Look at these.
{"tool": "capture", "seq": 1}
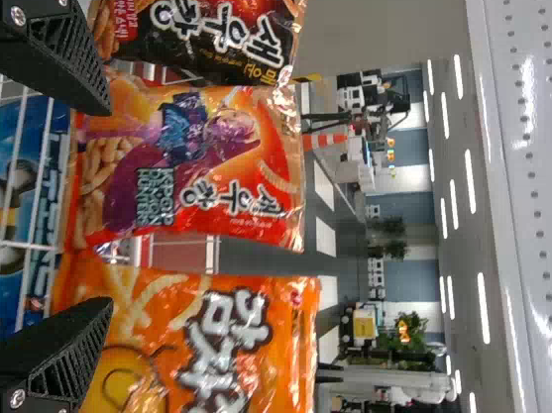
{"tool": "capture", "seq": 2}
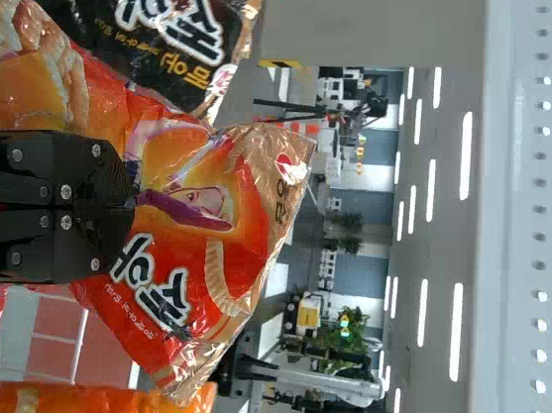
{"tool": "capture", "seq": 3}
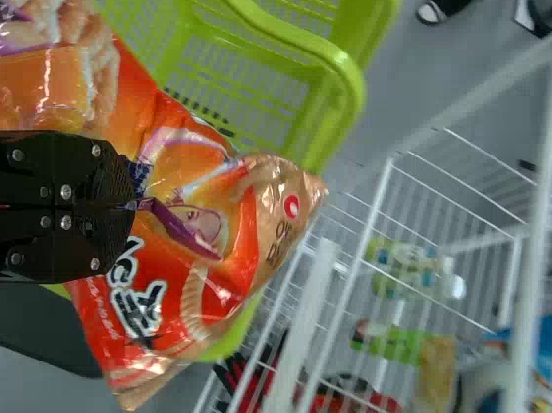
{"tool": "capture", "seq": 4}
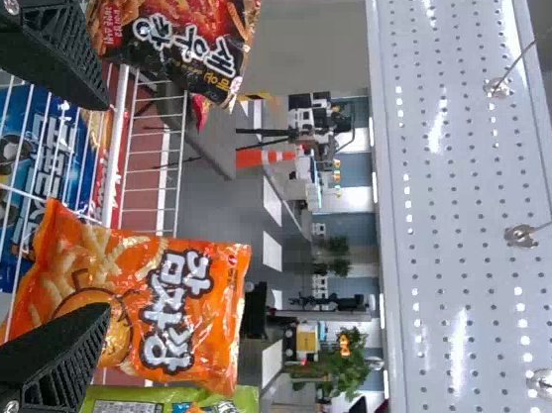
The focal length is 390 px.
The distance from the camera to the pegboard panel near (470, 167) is 17.2 inches.
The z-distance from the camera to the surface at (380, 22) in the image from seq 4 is 19.8 inches.
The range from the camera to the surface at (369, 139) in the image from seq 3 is 57.2 inches.
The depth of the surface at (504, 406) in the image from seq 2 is 8.3 inches.
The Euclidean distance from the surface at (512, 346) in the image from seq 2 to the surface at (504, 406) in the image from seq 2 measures 1.3 inches.
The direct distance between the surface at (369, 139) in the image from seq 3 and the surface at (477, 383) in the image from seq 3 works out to 44.2 inches.
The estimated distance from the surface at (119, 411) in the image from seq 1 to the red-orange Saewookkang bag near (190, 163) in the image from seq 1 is 7.7 inches.
